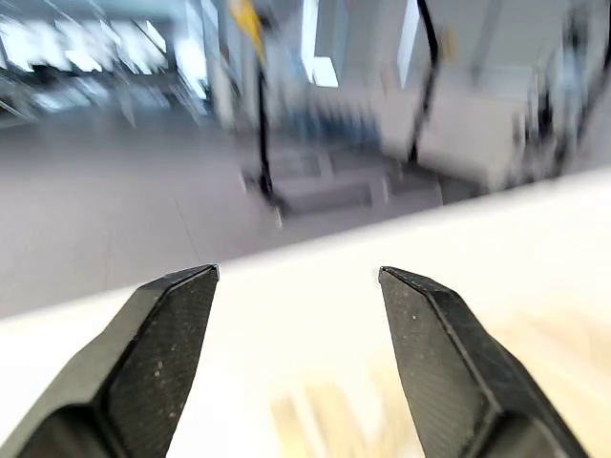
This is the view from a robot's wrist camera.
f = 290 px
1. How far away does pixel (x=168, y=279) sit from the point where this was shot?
Close to 3.1 in.
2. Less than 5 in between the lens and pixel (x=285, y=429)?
No
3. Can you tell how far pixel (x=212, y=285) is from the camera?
3.8 in, roughly.
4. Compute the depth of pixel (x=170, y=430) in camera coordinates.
About 2.7 in.
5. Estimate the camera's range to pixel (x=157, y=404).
I'd say 2.5 in.
